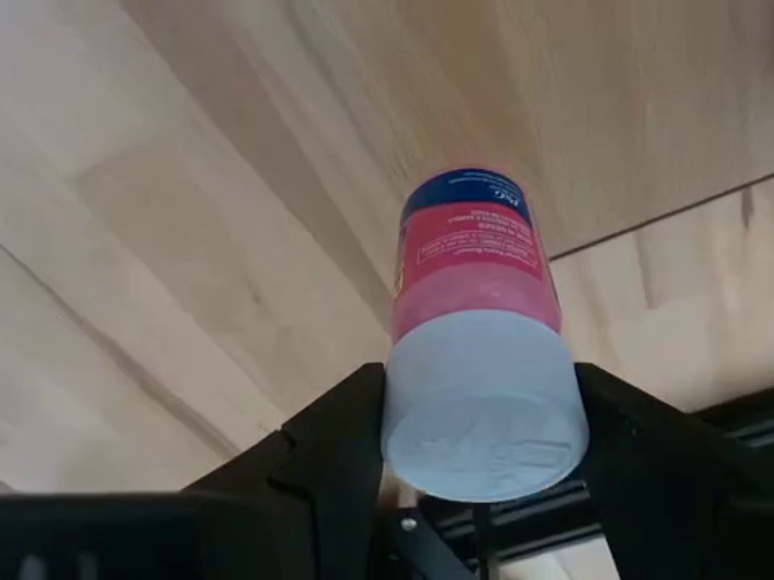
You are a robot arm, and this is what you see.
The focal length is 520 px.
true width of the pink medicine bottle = 3.4 centimetres
